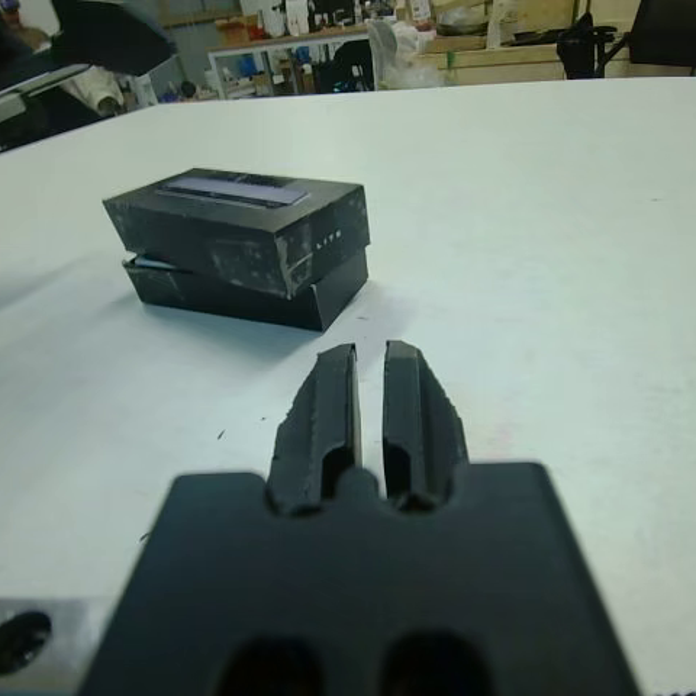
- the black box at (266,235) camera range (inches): 6.0
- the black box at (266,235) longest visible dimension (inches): 4.6
